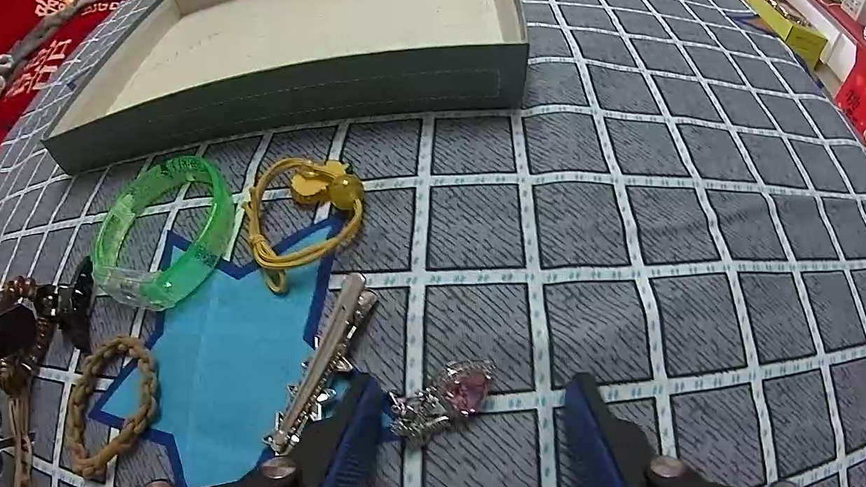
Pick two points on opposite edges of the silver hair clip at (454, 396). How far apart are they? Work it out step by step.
Actual span ≈ 3.4 cm
Endpoints: (391, 429), (493, 377)
Apparent span = sqrt((493 - 391)^2 + (429 - 377)^2) = 114 px
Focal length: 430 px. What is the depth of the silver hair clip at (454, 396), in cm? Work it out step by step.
Depth = focal length * actual span / apparent span = 430 * 3.4 / 114 = 12.8 cm
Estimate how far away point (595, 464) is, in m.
0.088
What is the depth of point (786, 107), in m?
0.202
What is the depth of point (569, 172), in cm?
16.7
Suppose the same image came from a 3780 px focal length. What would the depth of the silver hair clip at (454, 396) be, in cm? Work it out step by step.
Depth = focal length * actual span / apparent span = 3780 * 3.4 / 114 = 112.7 cm
